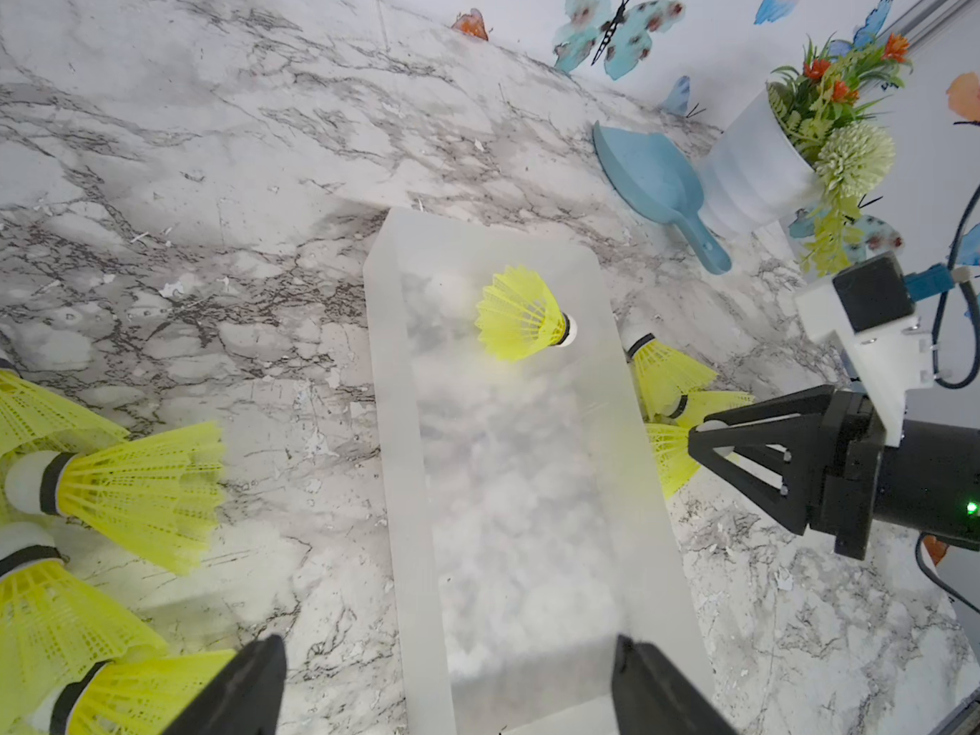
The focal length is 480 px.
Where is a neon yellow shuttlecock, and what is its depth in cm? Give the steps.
Position in the image: (522, 323)
Edge pixels: (483, 343), (552, 294)
Span in pixels = sqrt((552 - 483)**2 + (343 - 294)**2) = 85 px
Physical span ~ 5.7 cm
Depth = focal length * physical span / span in pixels = 480 * 5.7 / 85 = 32.2 cm
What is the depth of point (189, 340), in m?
0.266
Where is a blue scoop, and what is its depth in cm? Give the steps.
Position in the image: (647, 166)
Edge pixels: (607, 127), (730, 258)
Span in pixels = sqrt((730 - 607)**2 + (258 - 127)**2) = 180 px
Physical span ~ 19.2 cm
Depth = focal length * physical span / span in pixels = 480 * 19.2 / 180 = 51.2 cm
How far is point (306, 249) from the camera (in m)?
0.320
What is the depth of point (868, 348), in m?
0.239
